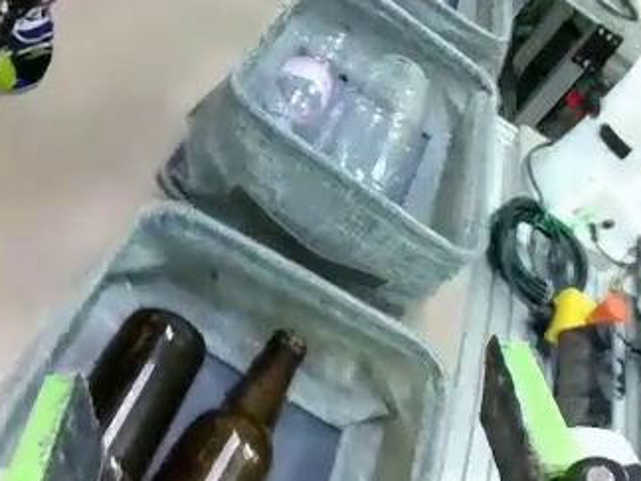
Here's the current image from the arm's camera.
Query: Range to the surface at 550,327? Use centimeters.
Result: Roughly 85.5 centimeters.
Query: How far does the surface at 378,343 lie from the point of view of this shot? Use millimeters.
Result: Roughly 469 millimeters.
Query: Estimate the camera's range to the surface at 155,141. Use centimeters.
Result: Roughly 55.3 centimeters.
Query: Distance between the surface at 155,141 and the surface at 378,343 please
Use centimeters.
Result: Roughly 23.8 centimeters.
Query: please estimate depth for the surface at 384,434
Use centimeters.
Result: Roughly 48.1 centimeters.
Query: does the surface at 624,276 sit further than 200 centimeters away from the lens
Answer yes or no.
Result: No.
